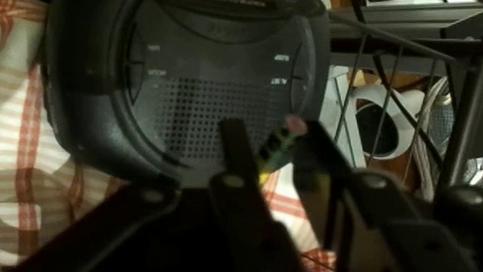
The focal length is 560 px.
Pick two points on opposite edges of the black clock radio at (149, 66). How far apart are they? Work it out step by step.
Actual span ~ 13.3 cm
Opposite edges: (44, 48), (322, 97)
Span in the image = sqrt((322 - 44)**2 + (97 - 48)**2) = 282 px
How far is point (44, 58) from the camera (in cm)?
25.2
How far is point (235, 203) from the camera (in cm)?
11.9
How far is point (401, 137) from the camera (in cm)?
70.5
